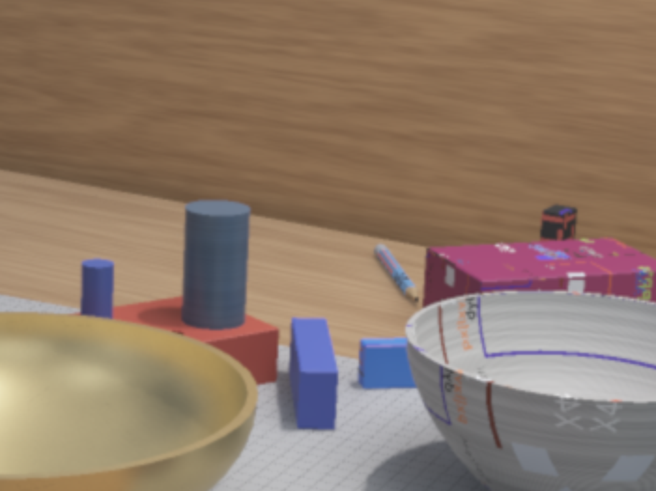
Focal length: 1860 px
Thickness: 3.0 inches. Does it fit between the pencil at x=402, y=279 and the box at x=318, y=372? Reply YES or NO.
YES
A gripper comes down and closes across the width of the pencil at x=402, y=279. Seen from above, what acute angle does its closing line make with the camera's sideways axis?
10 deg
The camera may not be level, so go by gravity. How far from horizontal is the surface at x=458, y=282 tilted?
89 deg
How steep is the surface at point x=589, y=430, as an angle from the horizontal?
74 deg
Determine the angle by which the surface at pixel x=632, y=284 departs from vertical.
0 deg
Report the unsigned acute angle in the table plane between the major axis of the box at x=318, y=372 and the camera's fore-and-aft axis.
5 deg
